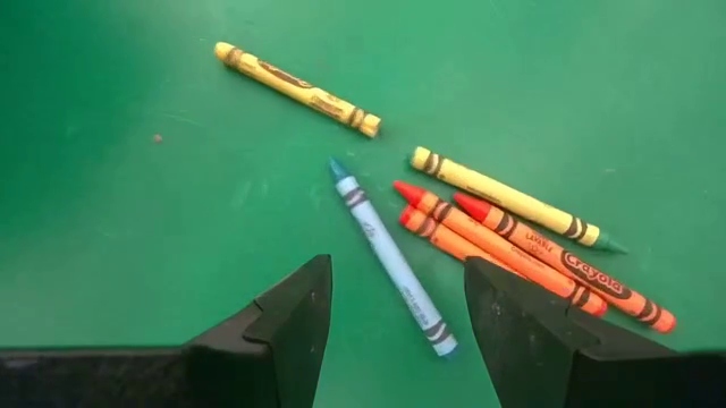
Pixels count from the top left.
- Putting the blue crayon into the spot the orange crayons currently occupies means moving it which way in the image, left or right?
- right
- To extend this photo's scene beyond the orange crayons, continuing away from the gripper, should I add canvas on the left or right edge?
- right
